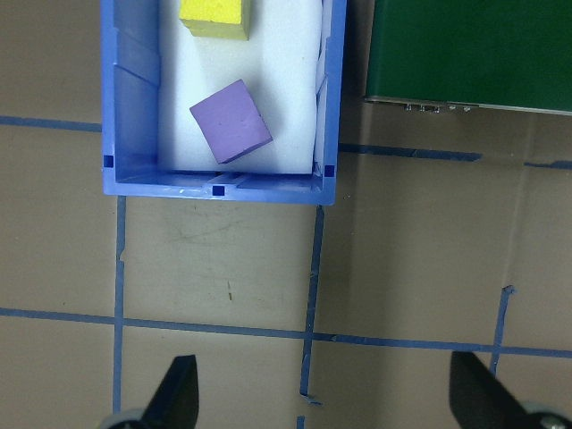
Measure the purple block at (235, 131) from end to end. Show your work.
Physical size ≈ 6.4 cm
Edges: (215, 93), (247, 153)
Size in pixels = √((247 - 215)² + (153 - 93)²) = 68 px
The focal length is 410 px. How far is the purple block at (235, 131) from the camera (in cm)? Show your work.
Distance = focal length · physical size / size in pixels = 410 · 6.4 / 68 = 38.6 cm
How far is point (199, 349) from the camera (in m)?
0.527
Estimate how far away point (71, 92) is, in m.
0.480
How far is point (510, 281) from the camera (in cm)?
50.8
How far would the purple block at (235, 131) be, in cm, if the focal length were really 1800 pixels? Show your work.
Distance = focal length · physical size / size in pixels = 1800 · 6.4 / 68 = 169.4 cm
